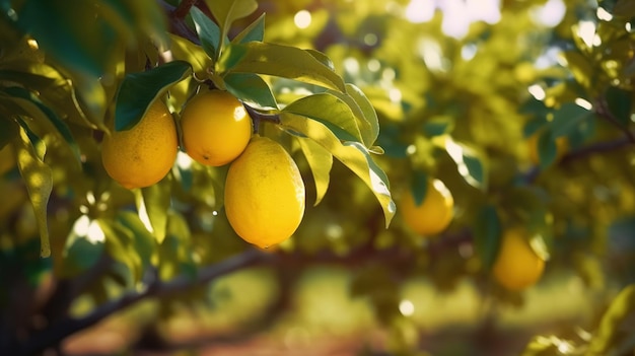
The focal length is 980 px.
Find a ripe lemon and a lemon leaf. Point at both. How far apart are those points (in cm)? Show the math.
Ripe lemon: at (264, 194), depth ≈ 73.6 cm
Lemon leaf: at (36, 182), depth ≈ 73.4 cm
Difference across the image ≈ 17.1 cm
Depth difference = 73.6 - 73.4 = 0.2 cm
Distance = √(difference across the image² + depth difference²) = √(17.1² + 0.2²) = 17.1 cm
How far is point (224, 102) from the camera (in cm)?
73.0
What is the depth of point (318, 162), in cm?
78.6
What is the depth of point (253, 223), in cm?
74.5
